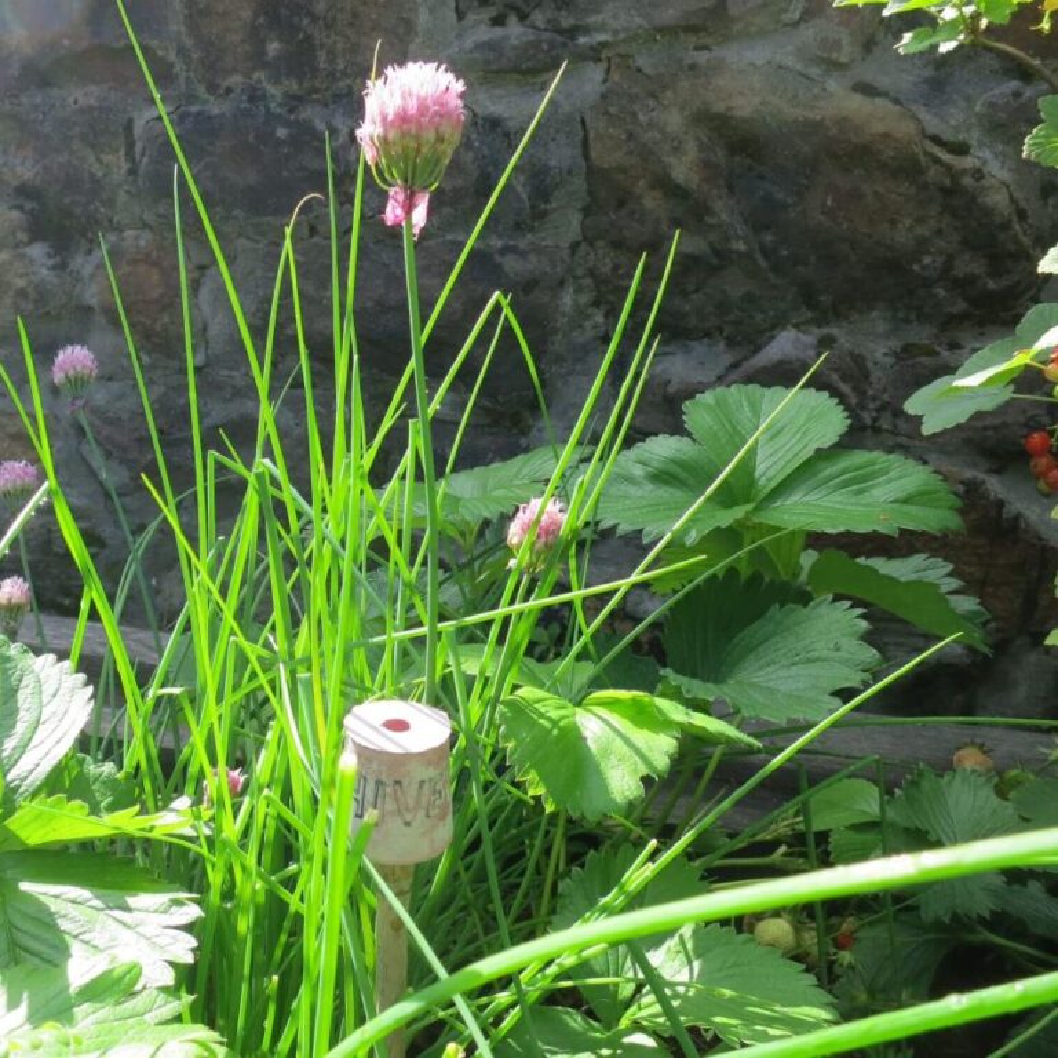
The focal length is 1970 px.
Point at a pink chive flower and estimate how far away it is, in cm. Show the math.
Location: (411, 135)
Endpoints: (400, 225), (420, 62)
Size in the image = √((420 - 400)² + (225 - 62)²) = 164 px
Real size ≈ 4.0 cm
Depth = focal length × real size / size in the image = 1970 × 4.0 / 164 = 48.0 cm
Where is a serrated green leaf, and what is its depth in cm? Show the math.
Location: (772, 473)
Endpoints: (617, 464), (947, 486)
Size in the image = √((947 - 617)² + (486 - 464)²) = 331 px
Real size ≈ 12.0 cm
Depth = focal length × real size / size in the image = 1970 × 12.0 / 331 = 71.4 cm
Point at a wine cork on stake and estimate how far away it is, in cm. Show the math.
Location: (401, 779)
Endpoints: (393, 701), (411, 864)
Size in the image = √((411 - 393)² + (864 - 701)²) = 164 px
Real size ≈ 3.8 cm
Depth = focal length × real size / size in the image = 1970 × 3.8 / 164 = 45.6 cm
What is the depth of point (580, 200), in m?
0.89
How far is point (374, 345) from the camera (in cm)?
94.9
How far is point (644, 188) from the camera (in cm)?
87.1
